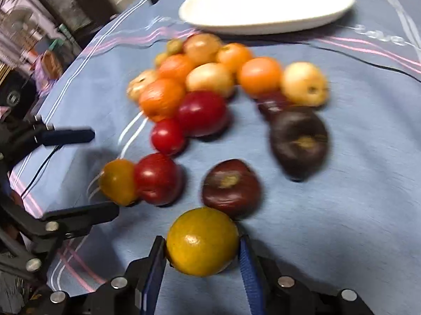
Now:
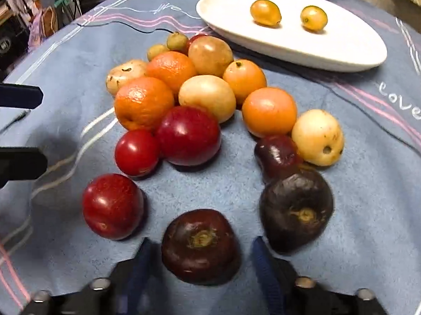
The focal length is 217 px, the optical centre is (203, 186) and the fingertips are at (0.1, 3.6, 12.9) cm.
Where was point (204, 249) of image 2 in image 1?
[233, 187]
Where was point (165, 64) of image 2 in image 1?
[170, 66]
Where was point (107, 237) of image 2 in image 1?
[157, 204]
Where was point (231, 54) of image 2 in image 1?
[220, 43]
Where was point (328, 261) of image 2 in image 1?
[341, 180]
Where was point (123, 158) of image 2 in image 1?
[157, 142]
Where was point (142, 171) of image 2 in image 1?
[174, 149]
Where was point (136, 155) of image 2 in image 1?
[166, 137]
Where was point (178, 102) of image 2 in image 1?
[188, 91]
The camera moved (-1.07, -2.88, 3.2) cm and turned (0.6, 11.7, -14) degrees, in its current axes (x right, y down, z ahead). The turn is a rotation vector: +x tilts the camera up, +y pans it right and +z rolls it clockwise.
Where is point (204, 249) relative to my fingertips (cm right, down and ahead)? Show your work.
Match in image 1: (233, 187)
Lens distortion: small
Without the rotation = (233, 187) rotated by (-0.6, -11.7, 14) degrees = (188, 191)
Disparity in y = 191 - 249 = -58 px
Pixels from centre = 191 - 186 = 5 px
Depth = (focal length * move down - pixels from centre * move ahead) / disparity = (217 * (-2.88) - 5 * 3.2) / (-58) = (-624.96 - 16) / (-58) = -640.96 / (-58) = 11.1 cm
Right of the camera = (x - centre x) * depth / focal length = (204 - 203) * 11.1 / 217 = 0.1 cm
Down from the camera = (y - centre y) * depth / focal length = (249 - 186) * 11.1 / 217 = 3.2 cm
Offset = (right, down, depth) - fingertips = (0.1, 3.2, 11.1) - (0.1, 3.6, 12.9) = (0.0, -0.4, -1.8) cm
Between the fingers? yes
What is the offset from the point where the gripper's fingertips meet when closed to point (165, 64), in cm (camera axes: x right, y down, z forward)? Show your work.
Match in image 1: (170, 66)
Lens distortion: too large to triangulate
Estimated depth ≈ 14.9 cm
Right of the camera ≈ -3.0 cm
Down from the camera ≈ -9.7 cm
Offset = (right, down, depth) - fingertips = (-3.0, -9.7, 14.9) - (0.1, 3.6, 12.9) = (-3.1, -13.3, 2.0) cm
Between the fingers? no
